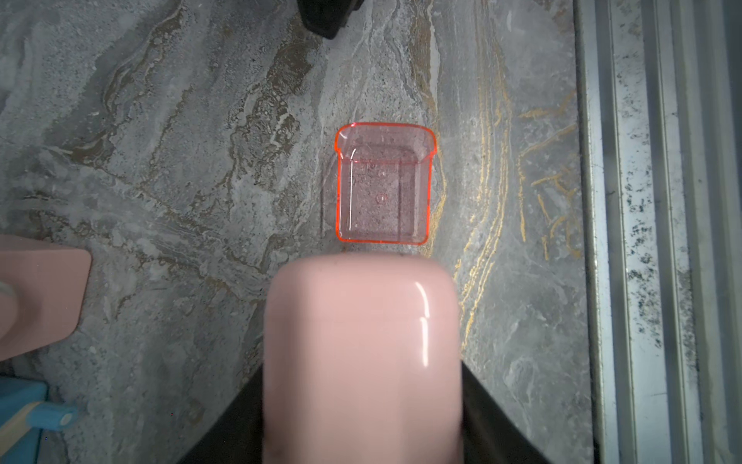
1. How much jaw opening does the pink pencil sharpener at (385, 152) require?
roughly 6.1 cm
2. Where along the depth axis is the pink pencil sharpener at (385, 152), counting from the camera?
roughly 17.3 cm
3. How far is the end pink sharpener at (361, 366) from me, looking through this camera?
roughly 6.3 cm
